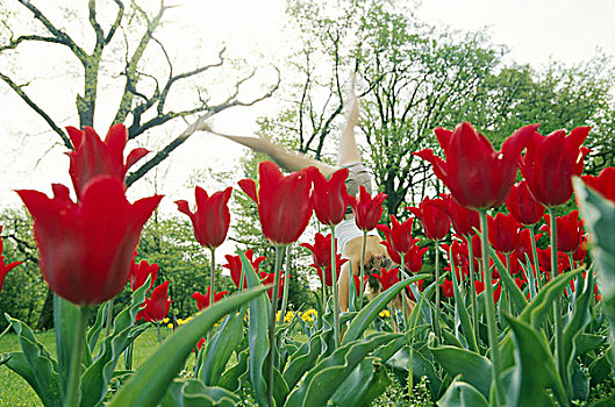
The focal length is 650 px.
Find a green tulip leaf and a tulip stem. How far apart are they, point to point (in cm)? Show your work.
Green tulip leaf: at (577, 322), depth ≈ 76.8 cm
Tulip stem: at (558, 301), depth ≈ 70.9 cm
Difference in the image plane ≈ 5.6 cm
Depth difference = 76.8 - 70.9 = 5.9 cm
Straight-line distance = √(difference in the image plane² + depth difference²) = √(5.6² + 5.9²) = 8.1 cm
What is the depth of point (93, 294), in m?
0.576
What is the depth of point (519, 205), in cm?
100.9
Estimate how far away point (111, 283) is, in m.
0.581
